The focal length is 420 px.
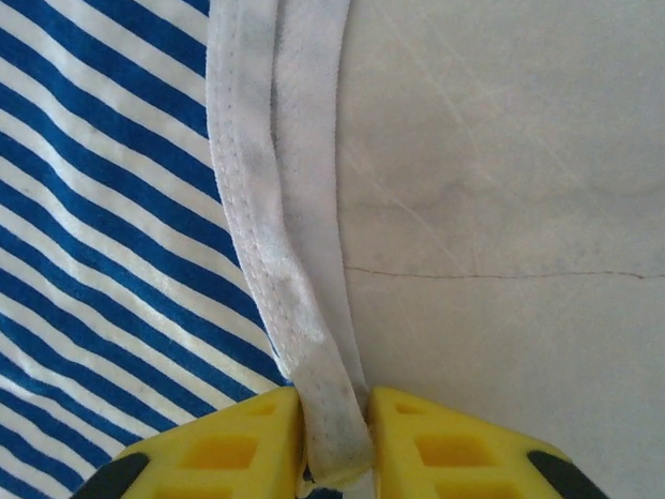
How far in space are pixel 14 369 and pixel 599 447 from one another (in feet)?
0.467

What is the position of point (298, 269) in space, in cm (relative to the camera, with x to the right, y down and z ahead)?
(-0.7, 0.4, 8.2)

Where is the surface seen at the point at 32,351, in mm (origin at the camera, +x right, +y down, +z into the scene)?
(-78, 27, 107)

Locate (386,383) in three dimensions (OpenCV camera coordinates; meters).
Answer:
(0.012, 0.029, 0.092)

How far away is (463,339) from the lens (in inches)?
3.45

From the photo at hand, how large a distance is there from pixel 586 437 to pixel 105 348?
0.112m

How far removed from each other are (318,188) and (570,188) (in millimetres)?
48

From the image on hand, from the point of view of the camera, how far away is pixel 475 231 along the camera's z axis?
83mm

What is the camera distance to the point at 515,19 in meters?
0.074

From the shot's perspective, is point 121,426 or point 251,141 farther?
point 121,426

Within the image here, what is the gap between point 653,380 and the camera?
0.277 ft

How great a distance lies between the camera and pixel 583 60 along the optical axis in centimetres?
7.4

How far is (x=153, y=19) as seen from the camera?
82 millimetres

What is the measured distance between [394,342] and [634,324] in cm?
4.7

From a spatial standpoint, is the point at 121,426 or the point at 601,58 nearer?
the point at 601,58

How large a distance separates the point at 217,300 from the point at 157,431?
0.041 m

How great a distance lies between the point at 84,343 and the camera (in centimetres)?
10.4

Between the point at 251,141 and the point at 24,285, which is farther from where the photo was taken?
the point at 24,285

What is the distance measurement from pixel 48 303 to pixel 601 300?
0.412 ft

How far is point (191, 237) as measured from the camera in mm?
91

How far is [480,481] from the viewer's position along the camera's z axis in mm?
57
